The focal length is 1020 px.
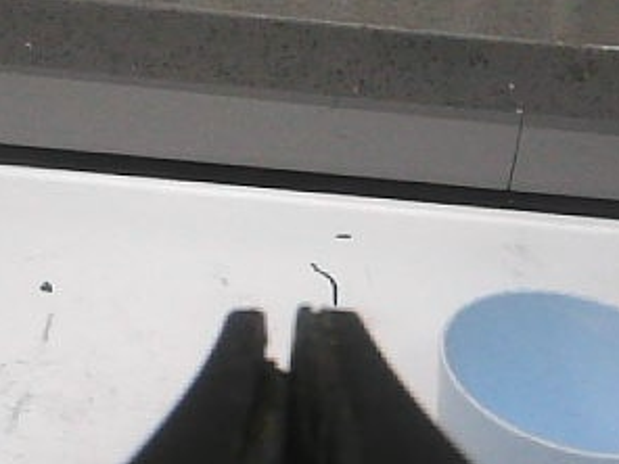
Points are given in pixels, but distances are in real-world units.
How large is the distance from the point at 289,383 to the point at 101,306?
0.338 m

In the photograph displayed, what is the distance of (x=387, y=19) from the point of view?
509 millimetres

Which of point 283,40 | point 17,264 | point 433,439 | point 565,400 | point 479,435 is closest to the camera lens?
point 433,439

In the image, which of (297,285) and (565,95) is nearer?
(297,285)

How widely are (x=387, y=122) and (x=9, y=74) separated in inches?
7.76

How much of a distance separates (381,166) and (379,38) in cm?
7.4

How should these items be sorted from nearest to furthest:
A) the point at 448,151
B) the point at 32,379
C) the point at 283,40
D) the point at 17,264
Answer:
the point at 32,379 < the point at 17,264 < the point at 283,40 < the point at 448,151

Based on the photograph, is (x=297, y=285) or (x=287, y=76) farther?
(x=287, y=76)

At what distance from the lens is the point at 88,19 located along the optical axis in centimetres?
50.4

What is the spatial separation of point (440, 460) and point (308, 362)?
0.027m

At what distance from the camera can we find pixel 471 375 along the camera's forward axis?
32.3 cm

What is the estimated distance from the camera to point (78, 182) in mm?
535

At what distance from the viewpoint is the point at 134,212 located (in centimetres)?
51.2

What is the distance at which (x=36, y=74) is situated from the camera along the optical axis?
0.522 meters

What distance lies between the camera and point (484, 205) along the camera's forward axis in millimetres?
557

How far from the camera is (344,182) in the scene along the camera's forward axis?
0.551 metres

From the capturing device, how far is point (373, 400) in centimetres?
9.9

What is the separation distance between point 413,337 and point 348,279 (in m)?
0.050

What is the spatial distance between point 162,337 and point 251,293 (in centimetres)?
5.1

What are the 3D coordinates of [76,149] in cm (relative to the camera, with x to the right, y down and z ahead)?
(-12.4, -4.4, 54.4)

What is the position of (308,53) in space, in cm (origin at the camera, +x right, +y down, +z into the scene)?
(-0.1, -9.0, 50.8)

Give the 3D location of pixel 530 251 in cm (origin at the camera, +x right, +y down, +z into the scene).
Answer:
(10.9, 1.0, 51.3)

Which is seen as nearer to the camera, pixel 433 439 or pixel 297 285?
pixel 433 439
